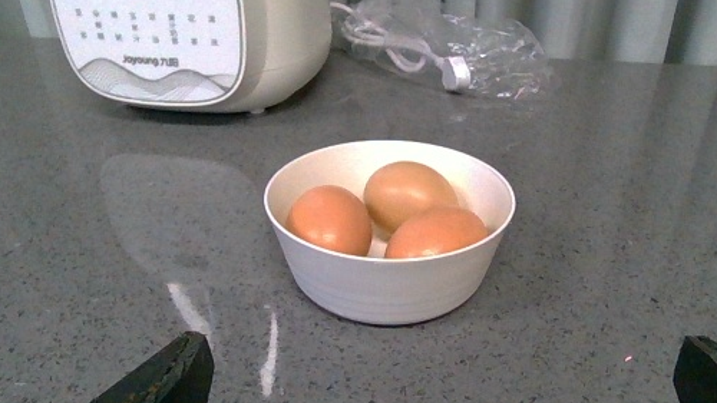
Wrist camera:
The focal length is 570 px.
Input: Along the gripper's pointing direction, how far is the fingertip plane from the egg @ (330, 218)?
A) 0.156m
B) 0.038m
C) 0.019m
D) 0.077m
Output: A
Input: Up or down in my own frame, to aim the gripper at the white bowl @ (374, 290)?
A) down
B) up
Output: A
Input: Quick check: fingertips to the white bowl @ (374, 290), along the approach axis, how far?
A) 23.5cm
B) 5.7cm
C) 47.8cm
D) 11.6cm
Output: D
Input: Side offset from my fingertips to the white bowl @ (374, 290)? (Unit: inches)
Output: 0.5in to the left
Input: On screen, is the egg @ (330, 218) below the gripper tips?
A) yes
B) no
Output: B
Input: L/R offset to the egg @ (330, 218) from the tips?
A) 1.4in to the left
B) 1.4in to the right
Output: A
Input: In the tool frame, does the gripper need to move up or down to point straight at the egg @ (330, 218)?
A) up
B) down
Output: B
